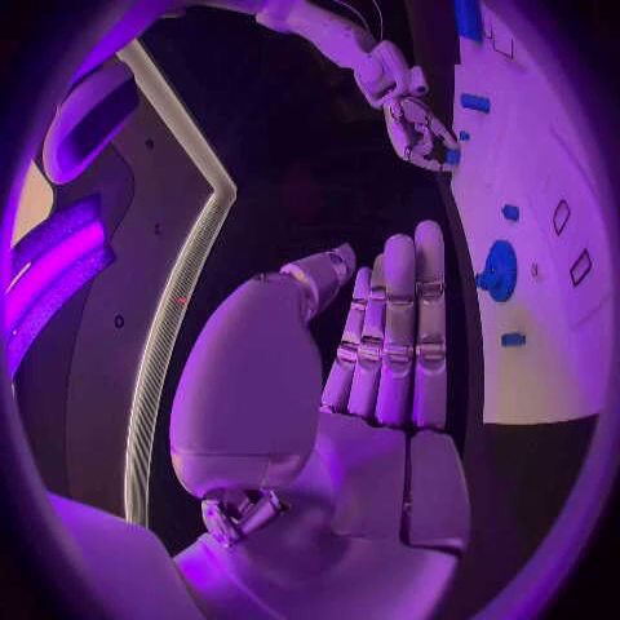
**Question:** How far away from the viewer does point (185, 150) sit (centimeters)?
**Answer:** I'd say 104.7 centimeters.

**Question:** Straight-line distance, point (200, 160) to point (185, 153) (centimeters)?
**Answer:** Around 16.2 centimeters.

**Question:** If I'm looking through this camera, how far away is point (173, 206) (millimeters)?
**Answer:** Roughly 1050 millimeters from the viewpoint.

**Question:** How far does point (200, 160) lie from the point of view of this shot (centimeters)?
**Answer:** I'd say 118.6 centimeters.

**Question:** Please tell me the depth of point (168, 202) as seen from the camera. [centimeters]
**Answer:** 100.5 centimeters, roughly.

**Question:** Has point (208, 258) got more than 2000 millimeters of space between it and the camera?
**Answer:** No.

